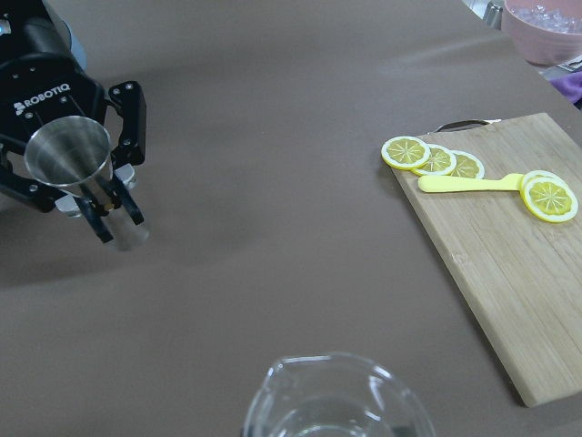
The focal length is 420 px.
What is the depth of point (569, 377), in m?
0.351
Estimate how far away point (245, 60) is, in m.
0.693
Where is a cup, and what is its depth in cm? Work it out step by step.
Position in the image: (338, 393)
Endpoints: (255, 394), (414, 394)
Apparent size = 414 - 255 = 159 px
True size ≈ 13.5 cm
Distance from the camera = focal length · true size / apparent size = 420 · 13.5 / 159 = 35.7 cm
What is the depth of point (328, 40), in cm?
73.1
